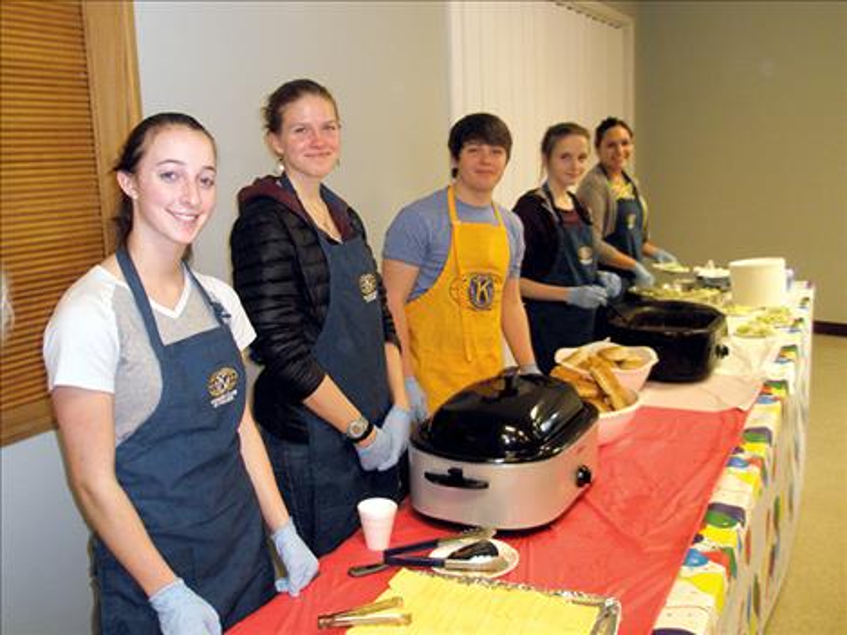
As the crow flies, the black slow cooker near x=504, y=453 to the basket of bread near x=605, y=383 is two feet.
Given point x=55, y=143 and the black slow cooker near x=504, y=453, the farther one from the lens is point x=55, y=143.
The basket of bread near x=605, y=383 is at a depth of eleven feet.
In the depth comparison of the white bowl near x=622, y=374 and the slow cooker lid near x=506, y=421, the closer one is the slow cooker lid.
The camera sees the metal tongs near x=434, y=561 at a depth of eight feet.
